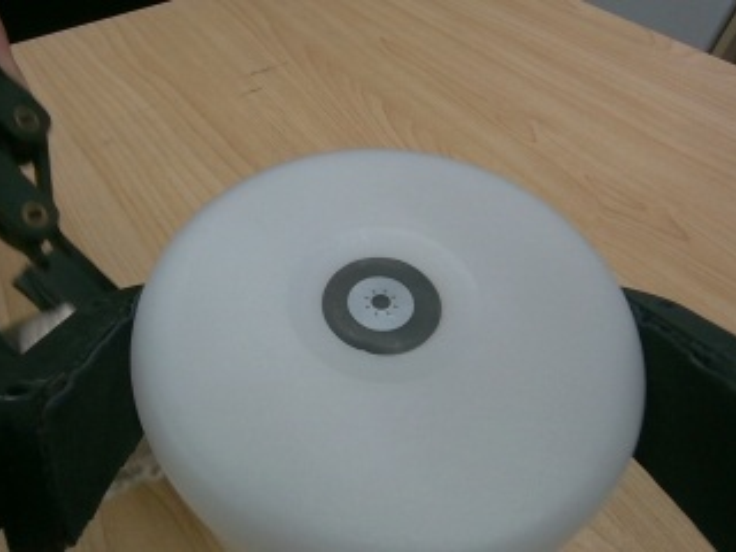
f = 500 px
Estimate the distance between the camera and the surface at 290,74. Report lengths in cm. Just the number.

35.0

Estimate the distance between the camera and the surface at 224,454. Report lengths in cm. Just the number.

6.1

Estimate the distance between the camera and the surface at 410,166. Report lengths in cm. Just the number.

9.0

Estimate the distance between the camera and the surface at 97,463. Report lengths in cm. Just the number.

6.6

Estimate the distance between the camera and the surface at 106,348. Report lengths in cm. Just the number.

6.8

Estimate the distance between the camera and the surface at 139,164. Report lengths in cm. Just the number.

28.3

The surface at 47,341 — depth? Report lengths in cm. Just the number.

6.6

